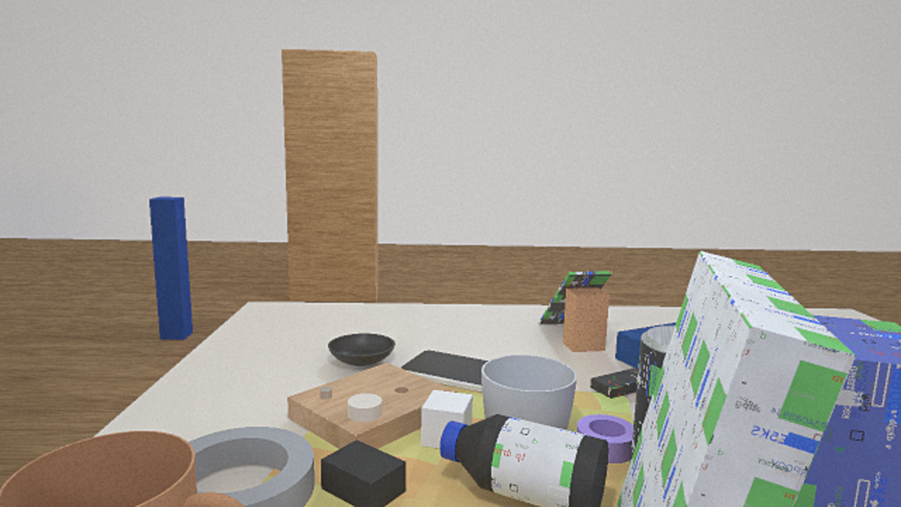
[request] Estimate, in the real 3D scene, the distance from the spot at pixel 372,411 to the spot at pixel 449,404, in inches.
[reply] 2.7
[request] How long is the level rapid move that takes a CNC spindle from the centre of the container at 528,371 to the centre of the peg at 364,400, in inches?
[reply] 6.0
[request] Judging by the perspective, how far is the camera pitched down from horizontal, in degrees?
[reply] 11
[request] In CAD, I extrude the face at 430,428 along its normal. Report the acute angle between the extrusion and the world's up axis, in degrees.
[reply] 90
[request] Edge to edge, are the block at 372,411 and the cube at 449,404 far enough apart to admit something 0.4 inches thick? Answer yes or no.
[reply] no
